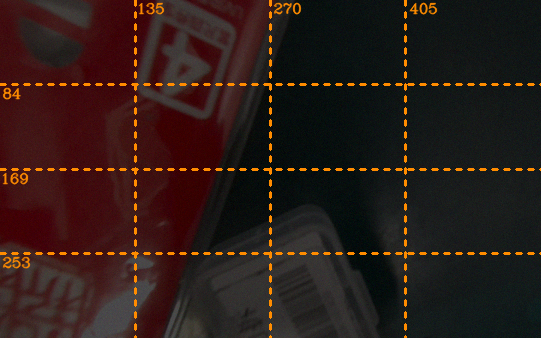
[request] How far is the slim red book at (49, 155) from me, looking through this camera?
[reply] 8.3 cm
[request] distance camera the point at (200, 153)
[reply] 8.3 cm
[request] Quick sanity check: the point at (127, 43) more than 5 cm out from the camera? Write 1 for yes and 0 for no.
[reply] 1
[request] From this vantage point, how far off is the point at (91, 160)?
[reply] 8.3 cm
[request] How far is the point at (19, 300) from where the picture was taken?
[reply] 8.9 cm
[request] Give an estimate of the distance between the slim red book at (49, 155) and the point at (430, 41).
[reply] 10.5 cm
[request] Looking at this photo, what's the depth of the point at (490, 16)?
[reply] 8.4 cm
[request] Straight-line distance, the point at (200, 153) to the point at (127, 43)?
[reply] 2.9 cm
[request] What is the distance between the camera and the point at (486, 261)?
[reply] 9.9 cm
